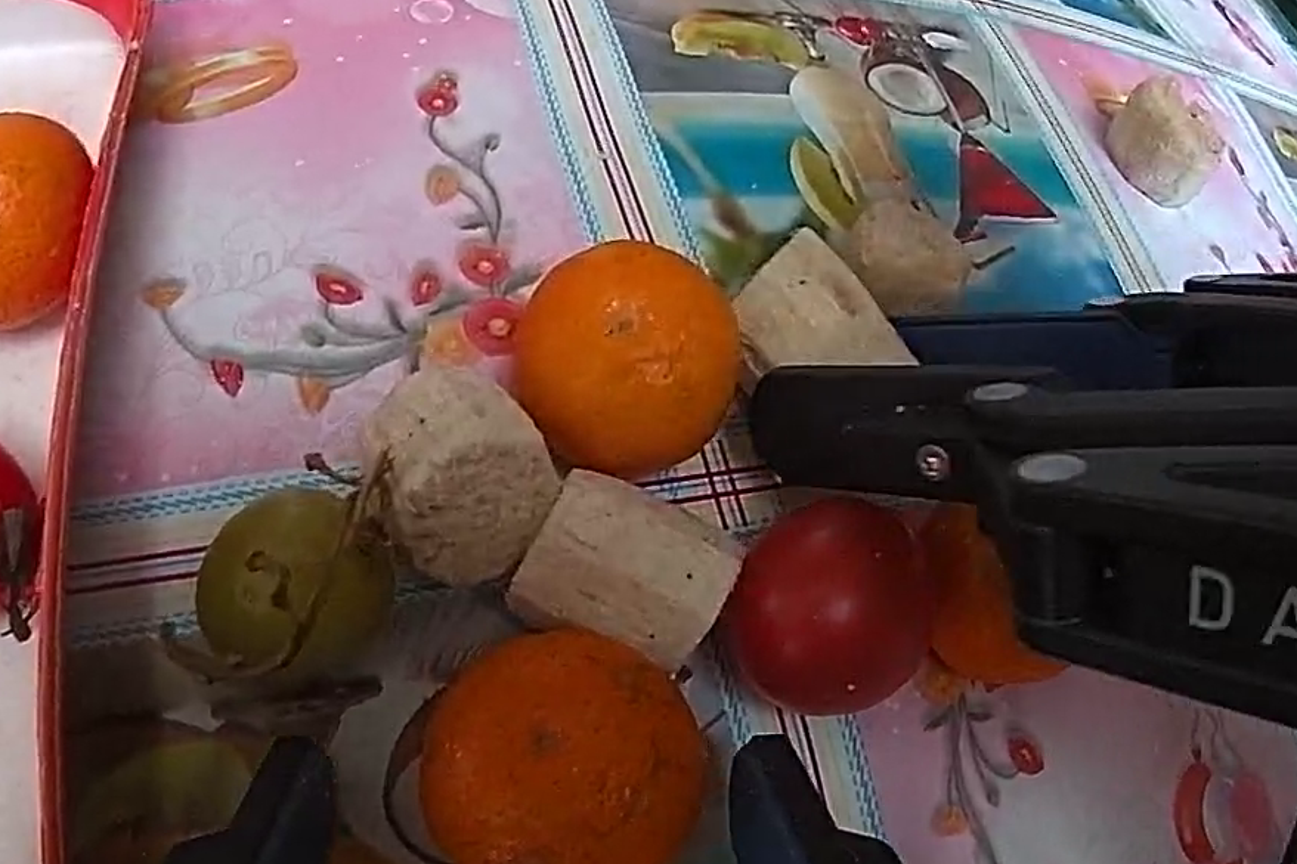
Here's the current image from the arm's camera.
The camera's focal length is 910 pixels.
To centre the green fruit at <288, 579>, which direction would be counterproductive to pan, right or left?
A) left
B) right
B
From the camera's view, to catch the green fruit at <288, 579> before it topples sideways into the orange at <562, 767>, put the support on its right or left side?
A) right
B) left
A
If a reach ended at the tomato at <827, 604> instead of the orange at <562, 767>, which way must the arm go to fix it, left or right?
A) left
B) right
A
